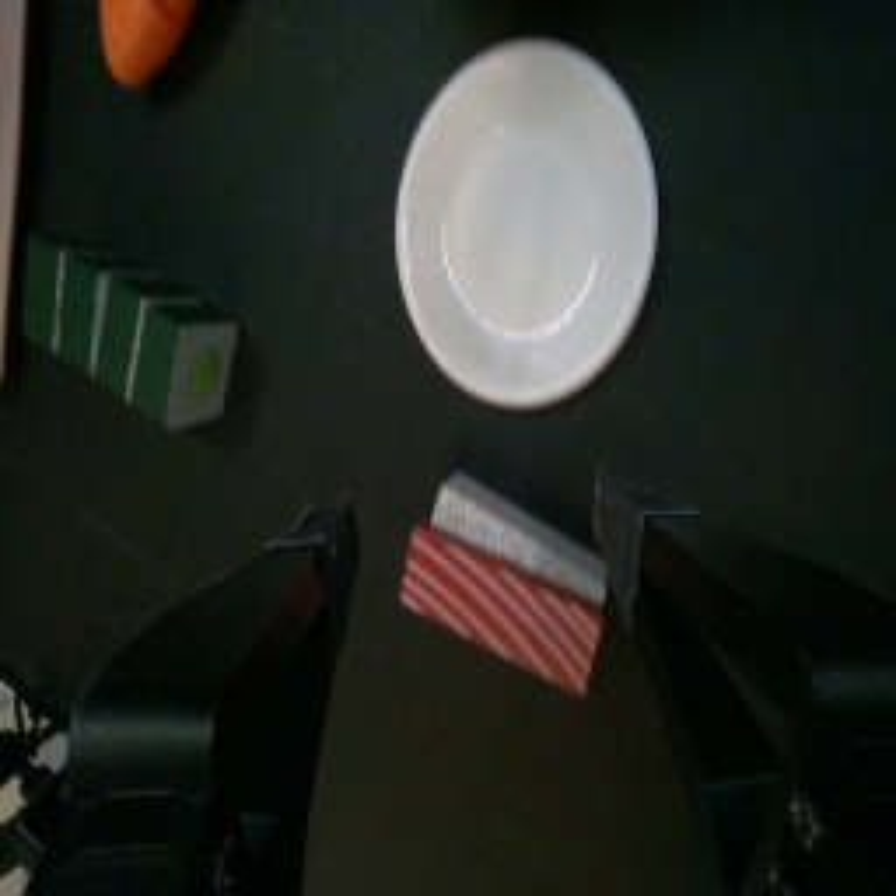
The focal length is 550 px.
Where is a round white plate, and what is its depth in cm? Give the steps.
Position in the image: (530, 222)
Opposite edges: (397, 224), (656, 224)
Span in pixels = 656 - 397 = 259 px
True span ≈ 9.4 cm
Distance from the camera = focal length × true span / span in pixels = 550 × 9.4 / 259 = 20.0 cm
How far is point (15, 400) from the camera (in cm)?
30.7
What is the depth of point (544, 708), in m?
0.225
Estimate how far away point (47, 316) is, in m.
0.247
